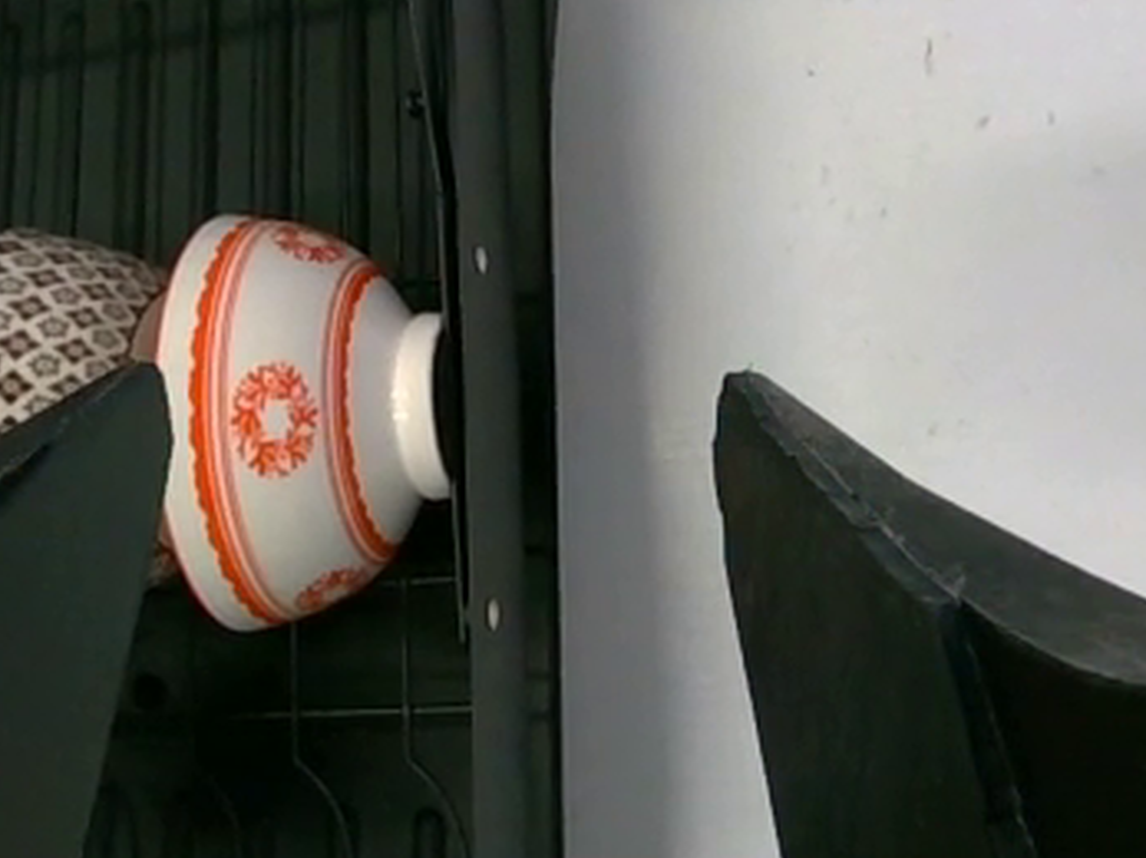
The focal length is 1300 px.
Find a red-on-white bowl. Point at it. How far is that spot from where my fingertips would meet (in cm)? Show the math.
Where the fingertips would meet: at (432, 400), depth: about 14.9 cm
Red-on-white bowl: at (295, 361), depth: about 31.7 cm
Forward = object depth - fingertip depth = 31.7 - 14.9 = 16.8 cm
Right of the fingertips: about -3.9 cm
Down from the fingertips: about 1.1 cm
Straight-line distance = sqrt(forward^2 + right^2 + down^2) = sqrt(16.8^2 + (-3.9)^2 + 1.1^2) = 17.3 cm
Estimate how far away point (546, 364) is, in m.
0.384
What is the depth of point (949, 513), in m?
0.097
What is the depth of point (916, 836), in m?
0.078
